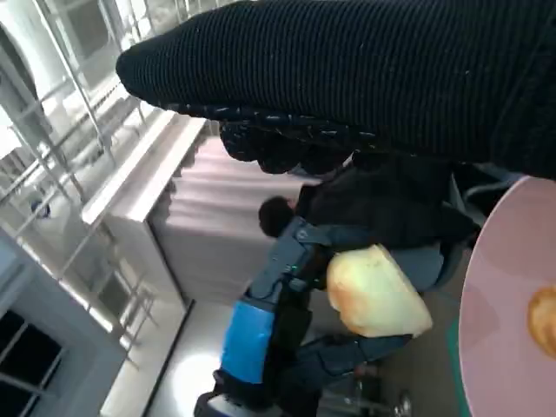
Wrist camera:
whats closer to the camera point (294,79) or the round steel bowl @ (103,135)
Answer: not in the image
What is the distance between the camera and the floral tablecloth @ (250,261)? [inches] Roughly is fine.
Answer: not in this picture
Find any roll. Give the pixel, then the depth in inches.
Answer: (375,294), 7 inches
